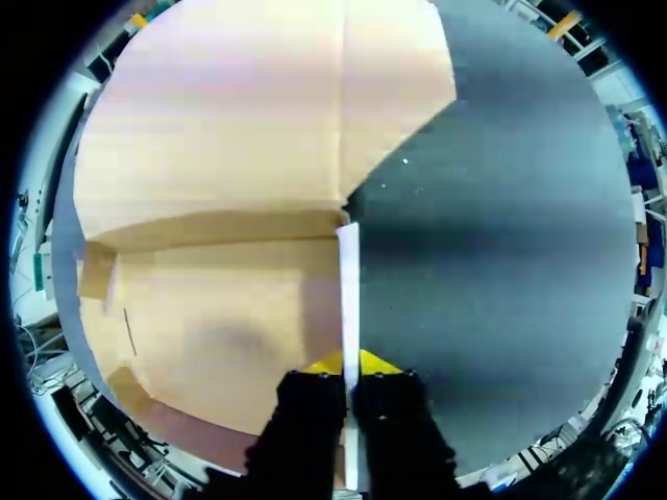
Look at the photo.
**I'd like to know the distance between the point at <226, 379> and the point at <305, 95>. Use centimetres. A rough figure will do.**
18 centimeters.

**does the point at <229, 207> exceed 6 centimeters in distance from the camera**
Yes.

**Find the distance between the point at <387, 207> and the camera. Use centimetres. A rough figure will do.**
10 centimeters.

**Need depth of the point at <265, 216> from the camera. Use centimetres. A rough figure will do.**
10 centimeters.

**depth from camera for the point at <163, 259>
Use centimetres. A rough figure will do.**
11 centimeters.

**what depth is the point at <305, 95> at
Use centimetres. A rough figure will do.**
10 centimeters.

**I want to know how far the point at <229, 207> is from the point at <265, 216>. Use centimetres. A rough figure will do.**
2 centimeters.

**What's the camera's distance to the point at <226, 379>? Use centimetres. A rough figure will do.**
11 centimeters.

